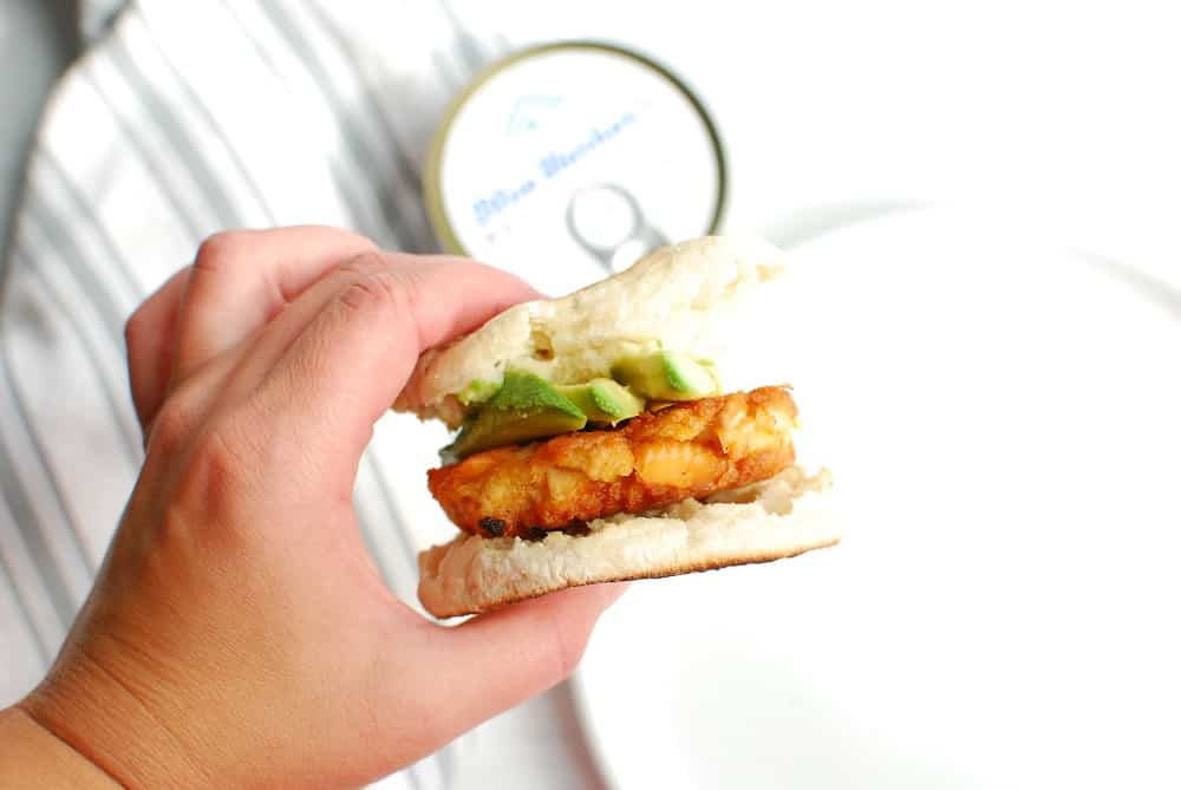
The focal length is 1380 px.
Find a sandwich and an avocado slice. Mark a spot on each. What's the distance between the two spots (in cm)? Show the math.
Sandwich: at (614, 435), depth ≈ 29.1 cm
Avocado slice: at (516, 417), depth ≈ 30.2 cm
Gap in the image plane ≈ 2.2 cm
Depth gap = 30.2 - 29.1 = 1.1 cm
Total distance = √(gap in the image plane² + depth gap²) = √(2.2² + 1.1²) = 2.5 cm
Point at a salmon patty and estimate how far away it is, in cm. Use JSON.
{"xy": [619, 465], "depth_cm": 28.8}
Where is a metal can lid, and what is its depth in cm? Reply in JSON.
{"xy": [573, 164], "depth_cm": 41.4}
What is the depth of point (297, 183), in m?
0.439
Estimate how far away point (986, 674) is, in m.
0.389
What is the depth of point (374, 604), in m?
0.296
